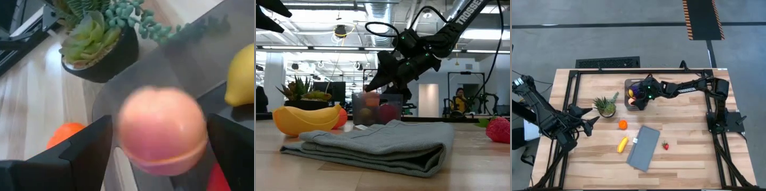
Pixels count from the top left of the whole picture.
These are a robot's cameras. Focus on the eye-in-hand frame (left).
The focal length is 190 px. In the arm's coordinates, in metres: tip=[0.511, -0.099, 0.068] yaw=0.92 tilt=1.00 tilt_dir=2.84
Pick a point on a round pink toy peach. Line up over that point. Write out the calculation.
Round pink toy peach: at (163, 128)
Where the gripper would land: (161, 120)
Gap right in the image ≈ 0.007 m
Gap up in the image ≈ -0.011 m
Image right, in the arm's axes = (cos(yaw), sin(yaw)) = (cos(0.92), sin(0.92)) = (0.606, 0.796)
Image up, in the arm's axes = (-sin(yaw), cos(yaw)) = (-0.796, 0.606)
Move = gap right · image right + gap up · image up = 0.007 · (0.606, 0.796) + (-0.011) · (-0.796, 0.606) = (0.013, -0.001) m
New position = tip + move = (0.511, -0.099) + (0.013, -0.001) = (0.524, -0.100) m
Length of the move = √(0.013² + (-0.001)²) = 0.013 m
Lined up to begin with (within 0.02 m)? 0.013 < 0.02, so yes
